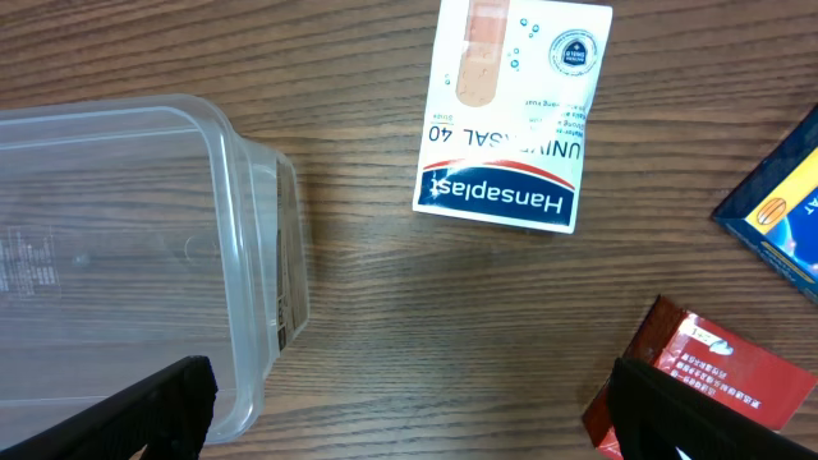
Query: Looking at the gripper, is the container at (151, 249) off to its left or its right?
Result: Left.
Query: how far ahead along the gripper direction is the red box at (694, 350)
Result: Around 8.9 centimetres.
Query: How far to the side of the end effector does the red box lie?
Result: Right: 14.2 centimetres.
Query: Estimate how far from the lens the container is.
Result: Around 26.3 centimetres.
